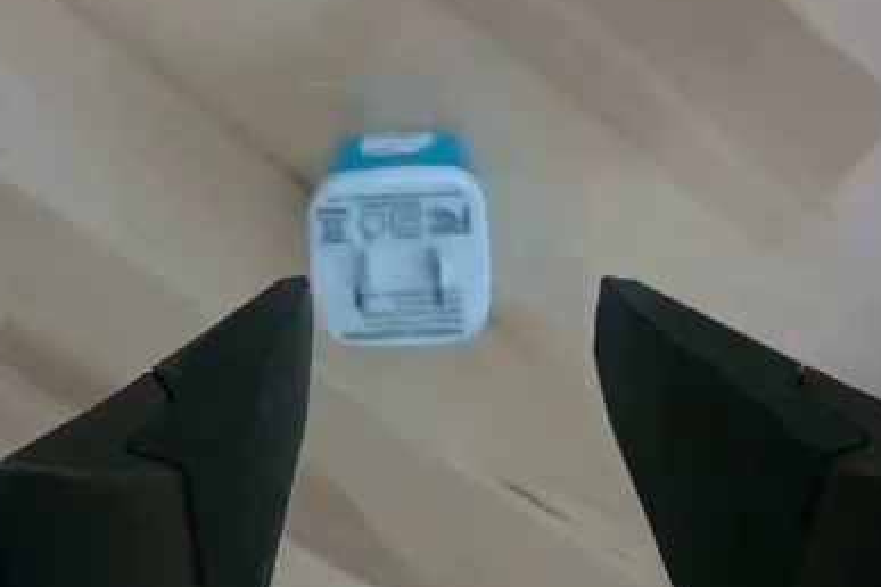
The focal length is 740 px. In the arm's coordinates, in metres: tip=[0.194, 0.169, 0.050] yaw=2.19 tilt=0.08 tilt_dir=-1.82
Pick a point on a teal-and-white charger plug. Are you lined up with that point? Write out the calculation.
Teal-and-white charger plug: pixel (397, 205)
Going straight down, the gripper lands at: (462, 223)
Gap right in the picture: about -0.013 m
Gap up in the picture: about 0.003 m
Picture right, in the arm's axes = (cos(yaw), sin(yaw)) = (cos(2.19), sin(2.19)) = (-0.580, 0.814)
Picture up, in the arm's axes = (-sin(yaw), cos(yaw)) = (-0.814, -0.580)
Move = gap right * picture right + gap up * picture up = -0.013 * (-0.580, 0.814) + 0.003 * (-0.814, -0.580) = (0.005, -0.012) m
New position = tip + move = (0.194, 0.169) + (0.005, -0.012) = (0.199, 0.157) m
Distance to move = sqrt(0.005^2 + (-0.012)^2) = 0.013 m
Lined up (within 0.02 m)? 0.013 < 0.02, so yes
